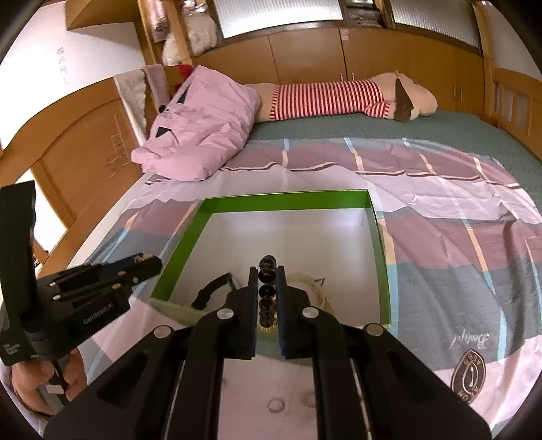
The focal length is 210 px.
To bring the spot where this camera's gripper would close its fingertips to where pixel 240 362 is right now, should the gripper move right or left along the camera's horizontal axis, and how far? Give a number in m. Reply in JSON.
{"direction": "left", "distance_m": 0.035}

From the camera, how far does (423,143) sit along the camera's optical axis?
1.554ft

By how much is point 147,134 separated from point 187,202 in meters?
0.453

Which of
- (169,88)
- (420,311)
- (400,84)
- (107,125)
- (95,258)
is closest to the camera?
(420,311)

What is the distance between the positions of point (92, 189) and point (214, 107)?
51.0cm

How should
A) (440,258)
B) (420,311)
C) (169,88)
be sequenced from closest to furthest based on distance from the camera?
(420,311) → (440,258) → (169,88)

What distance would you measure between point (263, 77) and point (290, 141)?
25.40 inches

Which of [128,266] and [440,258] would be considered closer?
[128,266]

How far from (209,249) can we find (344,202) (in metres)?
0.244

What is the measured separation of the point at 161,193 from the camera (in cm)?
59.4

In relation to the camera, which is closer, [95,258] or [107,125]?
[95,258]

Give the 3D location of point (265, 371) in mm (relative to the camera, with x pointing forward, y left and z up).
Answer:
(198, 3, -178)

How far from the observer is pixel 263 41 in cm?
82.2

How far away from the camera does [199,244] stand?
0.341 m

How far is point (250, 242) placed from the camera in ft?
1.173

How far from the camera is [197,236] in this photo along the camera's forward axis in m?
0.337

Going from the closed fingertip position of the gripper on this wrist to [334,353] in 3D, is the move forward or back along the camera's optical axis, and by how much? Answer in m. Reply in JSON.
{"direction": "back", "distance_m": 0.073}

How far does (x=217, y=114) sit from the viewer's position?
2.111ft

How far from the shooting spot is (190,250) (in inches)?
12.43

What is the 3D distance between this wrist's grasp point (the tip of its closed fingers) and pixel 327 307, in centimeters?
13.6

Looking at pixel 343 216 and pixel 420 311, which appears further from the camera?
pixel 343 216

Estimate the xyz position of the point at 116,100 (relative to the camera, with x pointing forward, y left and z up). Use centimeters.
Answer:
(51.8, 55.7, 44.0)

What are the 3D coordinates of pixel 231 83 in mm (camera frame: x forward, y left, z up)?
(695, 145, 545)

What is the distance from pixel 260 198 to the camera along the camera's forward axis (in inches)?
13.27

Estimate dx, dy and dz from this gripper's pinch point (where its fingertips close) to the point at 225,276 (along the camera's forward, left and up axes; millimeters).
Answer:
(159, 61, -43)

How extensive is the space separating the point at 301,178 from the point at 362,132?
36.7cm

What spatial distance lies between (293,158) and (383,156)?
24.9 cm
